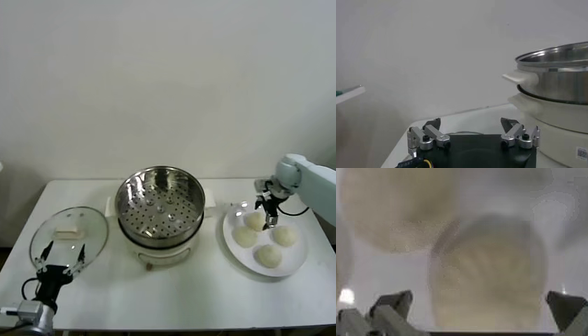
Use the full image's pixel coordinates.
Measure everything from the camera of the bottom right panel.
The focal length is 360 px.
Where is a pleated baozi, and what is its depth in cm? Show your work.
Position in the image: (487, 274)
Edges: (430, 282), (542, 282)
Span in pixels = 542 - 430 = 112 px
Actual span: about 8.4 cm
Distance = focal length * actual span / span in pixels = 360 * 8.4 / 112 = 27.0 cm
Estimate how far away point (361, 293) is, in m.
0.259
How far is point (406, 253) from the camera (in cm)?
26.2
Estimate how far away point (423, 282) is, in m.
0.264
